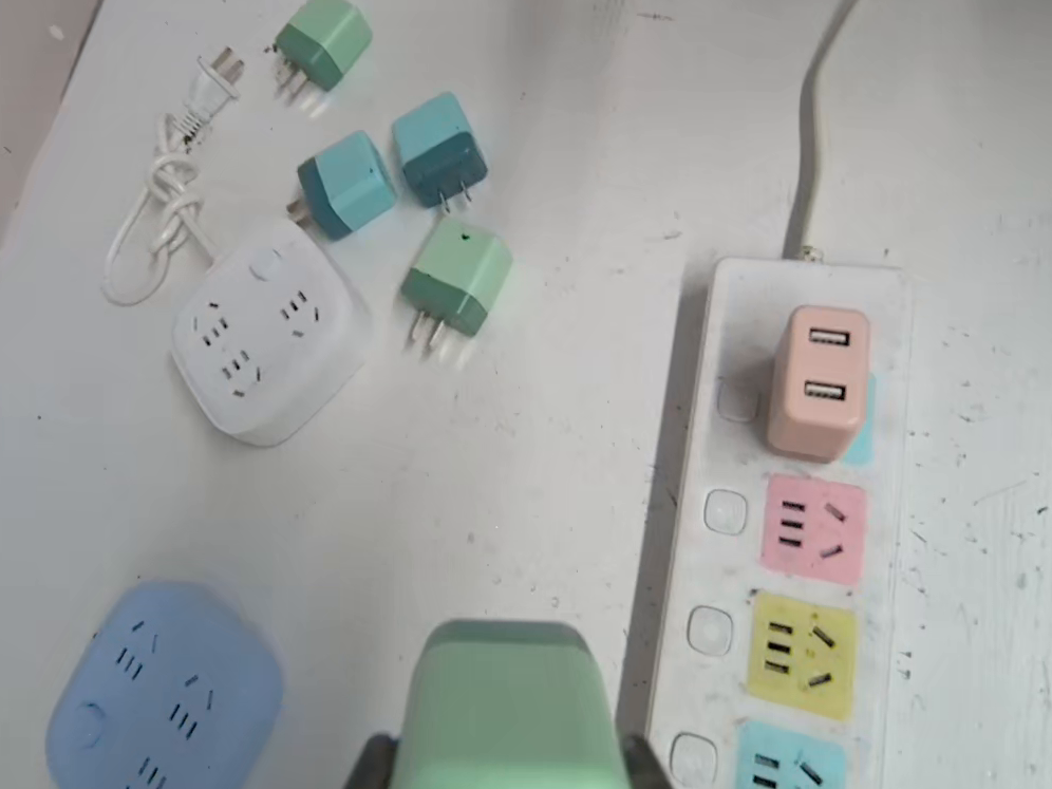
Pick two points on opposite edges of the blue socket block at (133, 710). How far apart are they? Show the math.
Physical span ~ 10.1 cm
Edges: (71, 677), (249, 774)
Apparent span = sqrt((249 - 71)**2 + (774 - 677)**2) = 203 px
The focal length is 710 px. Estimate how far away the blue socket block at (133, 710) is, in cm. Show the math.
Distance = focal length * physical span / apparent span = 710 * 10.1 / 203 = 35.3 cm
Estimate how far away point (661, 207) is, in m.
0.358
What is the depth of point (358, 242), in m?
0.412
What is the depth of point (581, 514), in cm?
32.4
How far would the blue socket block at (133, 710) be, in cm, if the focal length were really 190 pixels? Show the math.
Distance = focal length * physical span / apparent span = 190 * 10.1 / 203 = 9.5 cm
